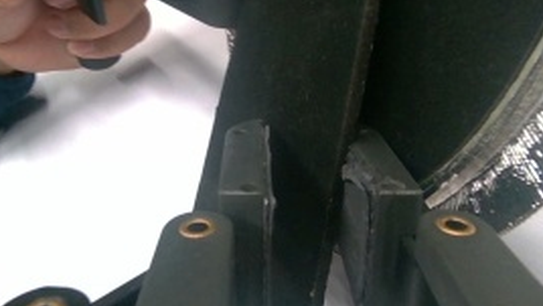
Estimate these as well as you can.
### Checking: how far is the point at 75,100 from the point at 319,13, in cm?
~22.7 cm

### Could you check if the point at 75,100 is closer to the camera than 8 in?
no

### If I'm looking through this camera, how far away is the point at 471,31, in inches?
~3.7 in

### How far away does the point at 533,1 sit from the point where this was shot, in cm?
~8.3 cm

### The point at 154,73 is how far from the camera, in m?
~0.251 m

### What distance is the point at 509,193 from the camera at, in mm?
~95 mm

